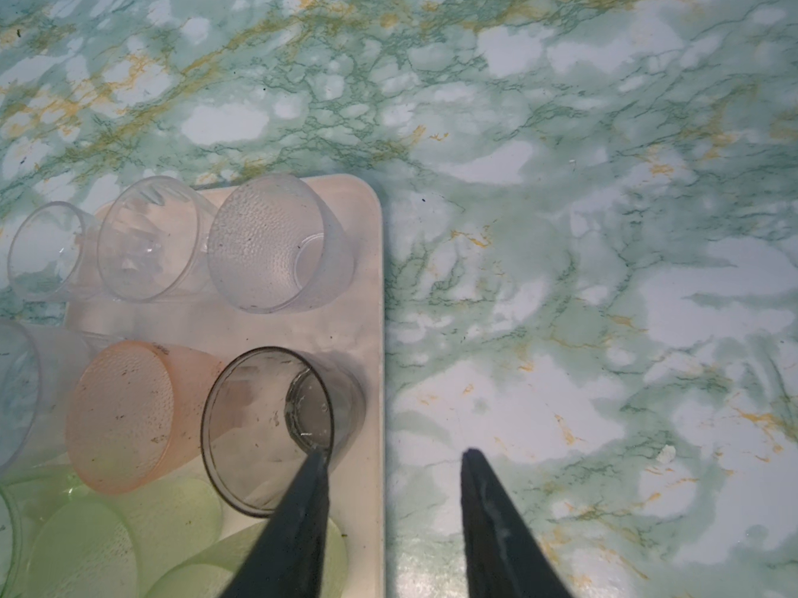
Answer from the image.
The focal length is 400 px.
The tray at (338, 332) is located 19 cm from the end effector's fingertips.
